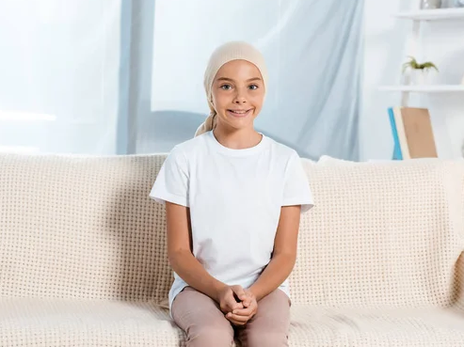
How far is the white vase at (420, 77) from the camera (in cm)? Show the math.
Endpoints: (411, 77), (429, 77)
Actual span ≈ 7.8 cm
Span in the image = 429 - 411 = 18 px
Focal length ≈ 830 px
Distance from the camera = focal length * actual span / span in the image = 830 * 7.8 / 18 = 359.7 cm
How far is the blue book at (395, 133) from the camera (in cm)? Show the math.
Endpoints: (392, 107), (397, 160)
Actual span ≈ 21.7 cm
Span in the image = sqrt((397 - 392)^2 + (160 - 107)^2) = 53 px
Distance from the camera = focal length * actual span / span in the image = 830 * 21.7 / 53 = 339.8 cm
